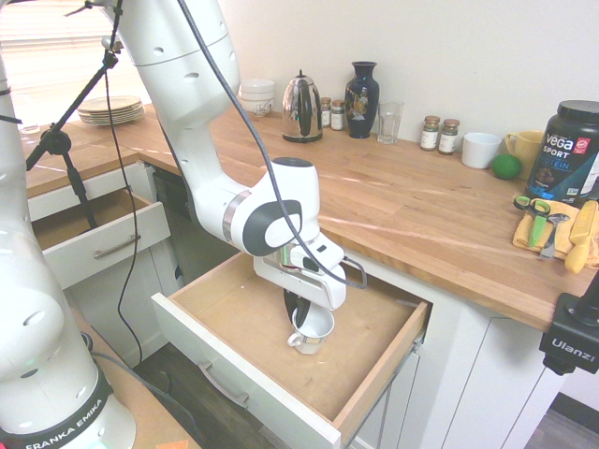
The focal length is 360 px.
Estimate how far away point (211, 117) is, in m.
0.426
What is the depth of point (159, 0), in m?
0.335
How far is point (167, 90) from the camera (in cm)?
38.2
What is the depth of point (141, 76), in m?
0.390
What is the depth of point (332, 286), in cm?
60.5
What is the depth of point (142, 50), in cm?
36.1
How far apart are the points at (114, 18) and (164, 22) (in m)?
0.049
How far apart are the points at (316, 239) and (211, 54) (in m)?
0.344
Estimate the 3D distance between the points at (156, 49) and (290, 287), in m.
0.453
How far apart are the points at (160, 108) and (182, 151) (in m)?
0.099
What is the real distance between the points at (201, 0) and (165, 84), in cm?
8.9
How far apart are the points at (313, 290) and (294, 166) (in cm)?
22.7
